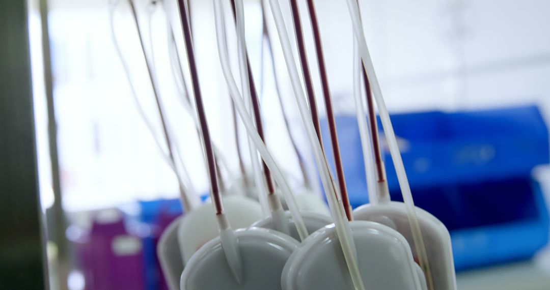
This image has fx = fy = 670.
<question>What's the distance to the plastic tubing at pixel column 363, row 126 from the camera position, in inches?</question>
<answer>16.8 inches</answer>
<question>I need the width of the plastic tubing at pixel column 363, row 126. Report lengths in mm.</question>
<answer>5 millimetres</answer>
